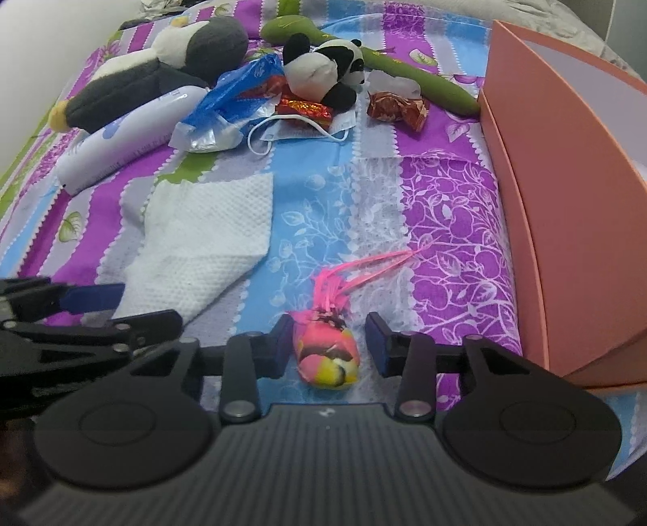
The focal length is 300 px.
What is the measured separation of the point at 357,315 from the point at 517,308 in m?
0.099

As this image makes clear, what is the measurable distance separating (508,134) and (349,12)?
470 millimetres

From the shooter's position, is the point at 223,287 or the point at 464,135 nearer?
the point at 223,287

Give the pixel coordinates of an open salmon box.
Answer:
[558,202]

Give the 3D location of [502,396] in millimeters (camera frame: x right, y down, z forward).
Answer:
(39, 33, 54)

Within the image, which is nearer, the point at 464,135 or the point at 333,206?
the point at 333,206

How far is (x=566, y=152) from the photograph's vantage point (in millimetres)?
111

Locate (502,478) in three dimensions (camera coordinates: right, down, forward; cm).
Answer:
(2.9, 3.8, 3.3)

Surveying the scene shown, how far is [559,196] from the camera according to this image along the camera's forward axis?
12.2 cm

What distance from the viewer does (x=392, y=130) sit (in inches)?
11.12

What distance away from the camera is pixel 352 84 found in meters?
0.314

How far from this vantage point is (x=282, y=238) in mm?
206

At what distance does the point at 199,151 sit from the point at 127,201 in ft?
0.277

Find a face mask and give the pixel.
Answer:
(299, 126)

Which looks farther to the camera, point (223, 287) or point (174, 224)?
point (174, 224)

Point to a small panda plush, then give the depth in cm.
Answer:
(324, 69), 26.4 cm

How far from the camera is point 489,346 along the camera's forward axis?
0.262 ft

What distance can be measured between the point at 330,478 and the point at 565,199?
0.504ft

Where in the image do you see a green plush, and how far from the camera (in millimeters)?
(388,61), 326 millimeters

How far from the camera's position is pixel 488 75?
0.798ft

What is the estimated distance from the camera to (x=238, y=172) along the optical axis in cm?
25.5
